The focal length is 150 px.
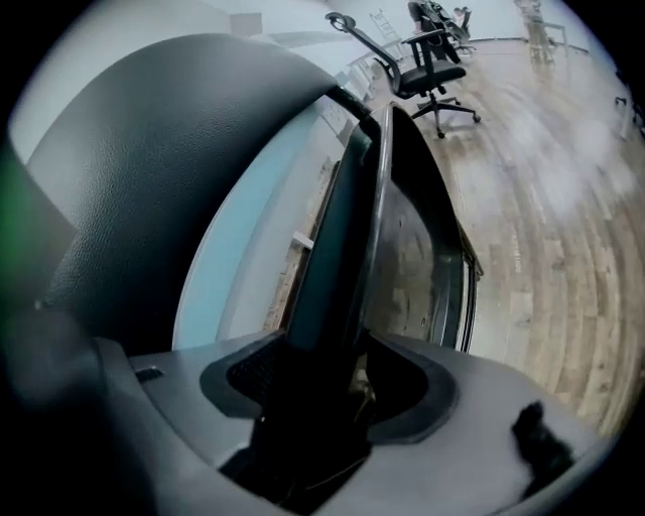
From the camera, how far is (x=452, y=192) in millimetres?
686

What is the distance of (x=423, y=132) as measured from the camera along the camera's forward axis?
3.176 ft
